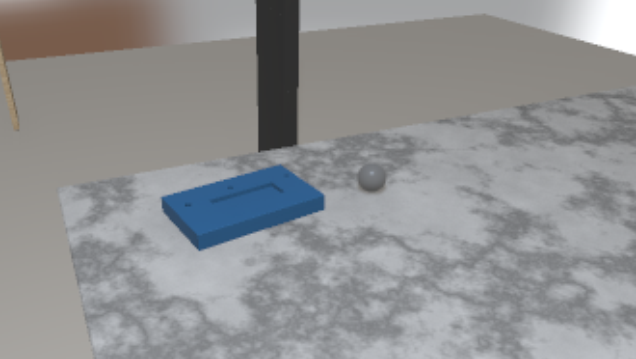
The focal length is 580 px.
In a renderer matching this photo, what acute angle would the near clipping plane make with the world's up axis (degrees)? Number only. 27
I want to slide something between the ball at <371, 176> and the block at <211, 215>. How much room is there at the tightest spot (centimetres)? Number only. 6.6
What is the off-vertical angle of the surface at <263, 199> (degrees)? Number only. 84
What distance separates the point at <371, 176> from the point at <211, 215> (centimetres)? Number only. 22.3
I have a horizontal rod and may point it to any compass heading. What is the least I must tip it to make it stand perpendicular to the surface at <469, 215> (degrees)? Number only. 90
